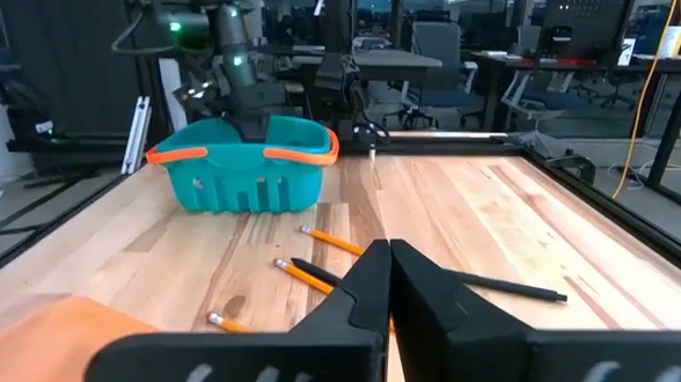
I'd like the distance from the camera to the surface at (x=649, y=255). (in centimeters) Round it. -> 43 centimeters or so.
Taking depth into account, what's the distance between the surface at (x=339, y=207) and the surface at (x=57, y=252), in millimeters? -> It's about 334 millimeters.
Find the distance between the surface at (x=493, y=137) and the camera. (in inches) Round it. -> Depth: 33 inches.
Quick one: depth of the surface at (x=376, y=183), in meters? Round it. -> The depth is 0.62 meters.
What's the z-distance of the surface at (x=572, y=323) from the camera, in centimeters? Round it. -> The surface at (x=572, y=323) sits about 33 centimeters away.
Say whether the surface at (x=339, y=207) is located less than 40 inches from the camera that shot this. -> Yes
